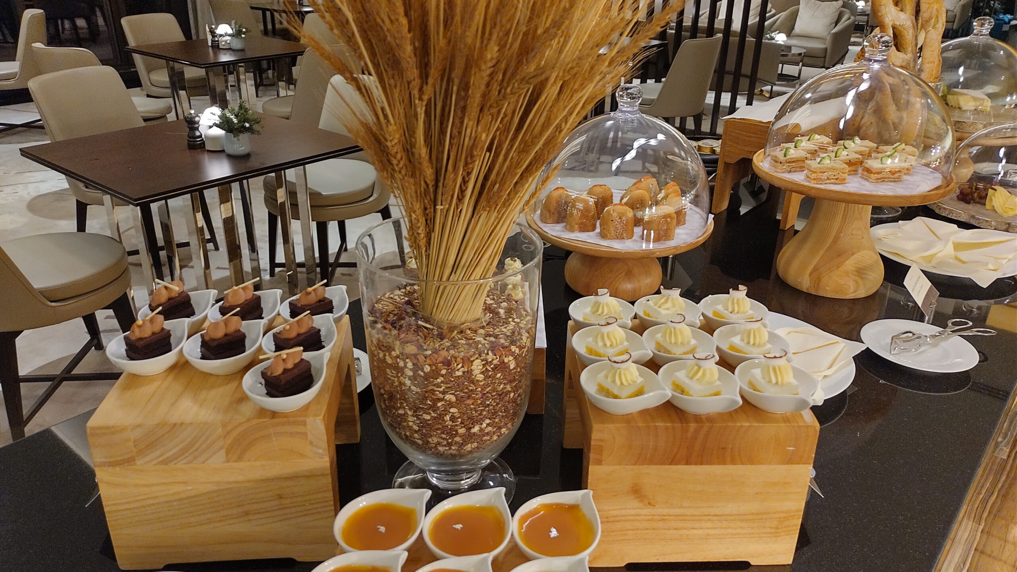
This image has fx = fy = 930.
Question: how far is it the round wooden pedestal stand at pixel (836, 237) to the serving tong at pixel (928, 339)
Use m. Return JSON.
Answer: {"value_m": 0.2}

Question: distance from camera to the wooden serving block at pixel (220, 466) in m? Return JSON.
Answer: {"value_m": 0.9}

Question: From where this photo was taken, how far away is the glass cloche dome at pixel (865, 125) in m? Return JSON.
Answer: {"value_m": 1.6}

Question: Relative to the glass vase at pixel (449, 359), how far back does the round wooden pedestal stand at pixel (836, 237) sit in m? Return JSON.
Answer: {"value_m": 0.6}

